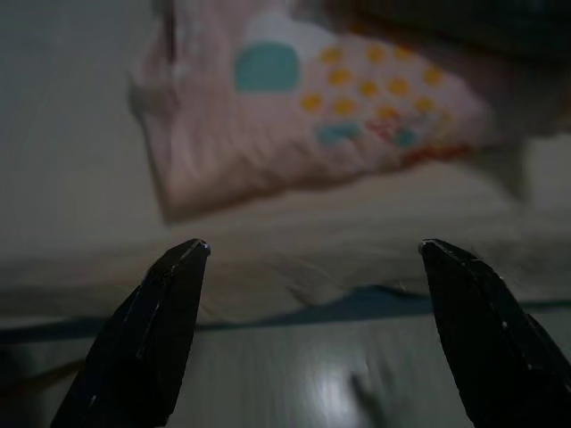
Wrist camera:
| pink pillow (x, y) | 312,117 |
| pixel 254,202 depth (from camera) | 36 cm |
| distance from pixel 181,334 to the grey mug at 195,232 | grey mug not visible |
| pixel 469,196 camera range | 38 cm |
